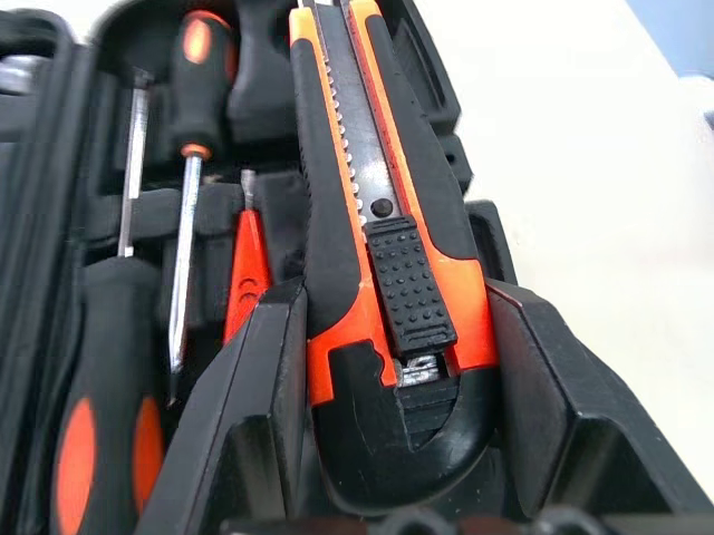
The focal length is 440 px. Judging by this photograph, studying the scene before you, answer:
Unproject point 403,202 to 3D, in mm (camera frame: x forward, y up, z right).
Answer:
(98, 15, 10)

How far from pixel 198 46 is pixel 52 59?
62mm

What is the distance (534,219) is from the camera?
6.58 inches

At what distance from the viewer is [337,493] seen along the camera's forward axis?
0.248ft

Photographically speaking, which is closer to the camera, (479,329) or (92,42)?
(479,329)

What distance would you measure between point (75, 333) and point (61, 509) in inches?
1.90

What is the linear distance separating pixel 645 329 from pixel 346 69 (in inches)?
4.99

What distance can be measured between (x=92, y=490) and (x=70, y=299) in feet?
0.194

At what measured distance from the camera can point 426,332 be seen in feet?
0.269

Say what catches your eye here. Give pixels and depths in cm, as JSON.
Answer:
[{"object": "knife", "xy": [386, 255], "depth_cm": 9.0}]

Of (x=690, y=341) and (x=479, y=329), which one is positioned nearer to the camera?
(x=479, y=329)

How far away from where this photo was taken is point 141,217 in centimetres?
15.0

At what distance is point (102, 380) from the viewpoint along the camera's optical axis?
121 millimetres

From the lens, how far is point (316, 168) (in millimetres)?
102

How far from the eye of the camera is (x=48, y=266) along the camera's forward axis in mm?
137

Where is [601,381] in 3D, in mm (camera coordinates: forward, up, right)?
(61, -16, 34)

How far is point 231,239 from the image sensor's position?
14.6cm

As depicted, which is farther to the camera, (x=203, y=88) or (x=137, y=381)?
(x=203, y=88)
